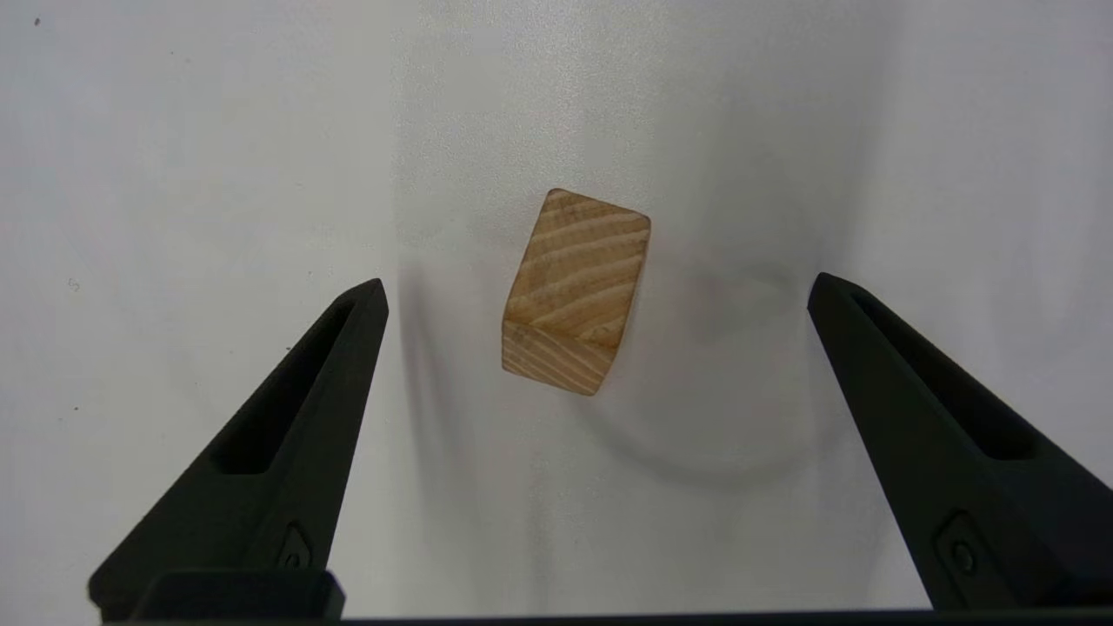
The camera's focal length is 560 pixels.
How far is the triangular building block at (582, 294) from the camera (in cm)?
12.0
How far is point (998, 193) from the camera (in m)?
0.12
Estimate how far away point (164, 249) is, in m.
0.15
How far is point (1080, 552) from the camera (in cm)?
6.2
